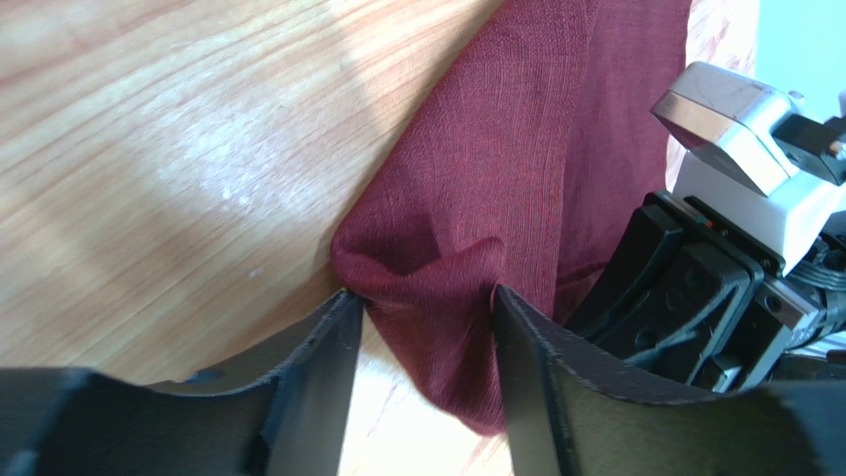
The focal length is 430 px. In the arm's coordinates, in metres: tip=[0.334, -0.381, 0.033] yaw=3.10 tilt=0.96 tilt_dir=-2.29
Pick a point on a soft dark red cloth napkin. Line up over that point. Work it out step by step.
Soft dark red cloth napkin: at (521, 170)
Where the gripper would land: (427, 296)
Gap right in the image ~ 0.063 m
Gap up in the image ~ 0.042 m
Image right, in the arm's axes = (cos(yaw), sin(yaw)) = (cos(3.10), sin(3.10)) = (-0.999, 0.042)
Image up, in the arm's axes = (-sin(yaw), cos(yaw)) = (-0.042, -0.999)
Move = gap right * image right + gap up * image up = 0.063 * (-0.999, 0.042) + 0.042 * (-0.042, -0.999) = (-0.065, -0.039) m
New position = tip + move = (0.334, -0.381) + (-0.065, -0.039) = (0.269, -0.420) m
Distance to move = sqrt((-0.065)**2 + (-0.039)**2) = 0.076 m
Lined up before moving (within 0.02 m)? 0.076 >= 0.02, so no
